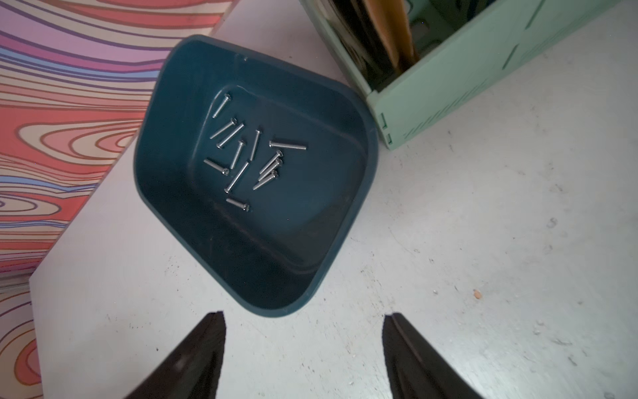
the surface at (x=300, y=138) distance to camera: 23.6 cm
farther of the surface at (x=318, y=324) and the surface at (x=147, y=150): the surface at (x=147, y=150)
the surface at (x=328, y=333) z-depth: 20.9 cm
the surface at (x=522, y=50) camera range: 13.8 cm
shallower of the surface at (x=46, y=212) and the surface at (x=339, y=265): the surface at (x=339, y=265)
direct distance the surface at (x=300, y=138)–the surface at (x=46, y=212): 55.0 cm
